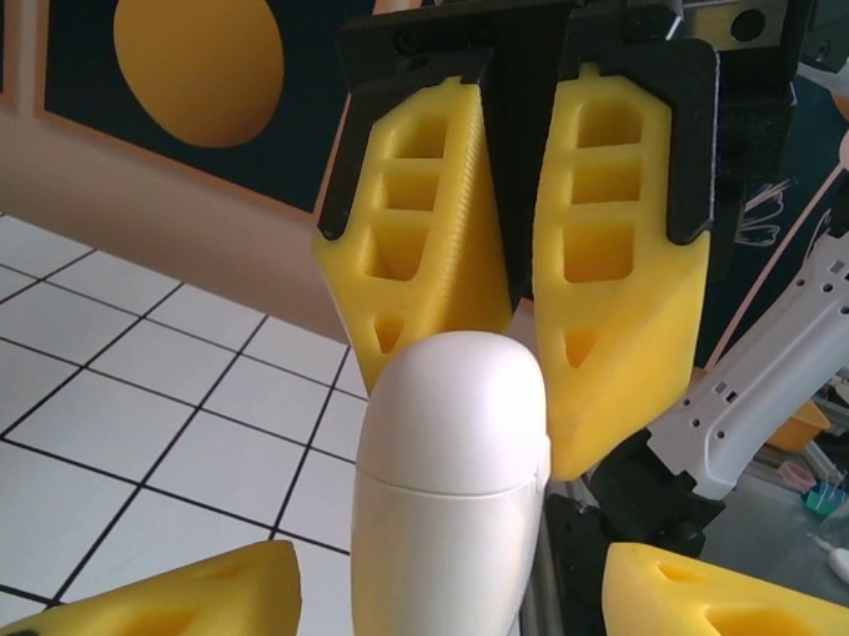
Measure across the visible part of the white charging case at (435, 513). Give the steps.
Physical size: about 2.3 cm
Edges: (353, 508), (539, 521)
Size in the image = sqrt((539 - 353)^2 + (521 - 508)^2) = 186 px
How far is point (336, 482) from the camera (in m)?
0.497
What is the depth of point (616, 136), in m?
0.100
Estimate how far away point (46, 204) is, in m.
0.685
